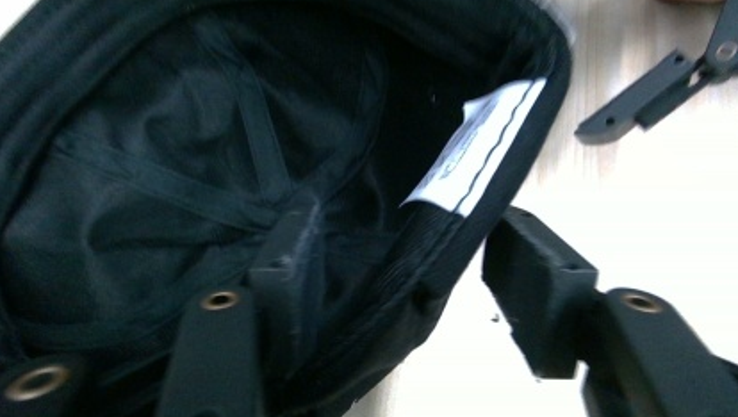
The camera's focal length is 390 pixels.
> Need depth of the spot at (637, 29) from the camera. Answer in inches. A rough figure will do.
8 inches
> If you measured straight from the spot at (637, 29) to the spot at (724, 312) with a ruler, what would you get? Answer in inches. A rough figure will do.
6 inches
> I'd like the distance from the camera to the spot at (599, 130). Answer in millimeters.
138 millimeters
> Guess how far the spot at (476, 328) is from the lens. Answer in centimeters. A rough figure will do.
17 centimeters
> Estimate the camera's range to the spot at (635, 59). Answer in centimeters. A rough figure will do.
20 centimeters
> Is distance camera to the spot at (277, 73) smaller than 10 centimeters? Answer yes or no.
no
